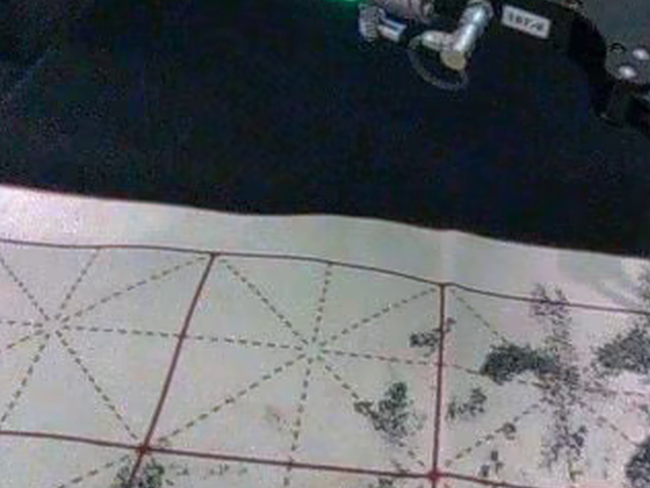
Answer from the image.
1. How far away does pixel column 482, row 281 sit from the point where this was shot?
354 millimetres.
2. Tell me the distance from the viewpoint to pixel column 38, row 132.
437 millimetres.
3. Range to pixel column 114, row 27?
538 millimetres.
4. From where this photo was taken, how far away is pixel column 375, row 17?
358 millimetres.
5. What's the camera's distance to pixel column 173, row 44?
524 millimetres.
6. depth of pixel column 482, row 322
333 millimetres.
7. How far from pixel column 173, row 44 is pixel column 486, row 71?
195 millimetres.
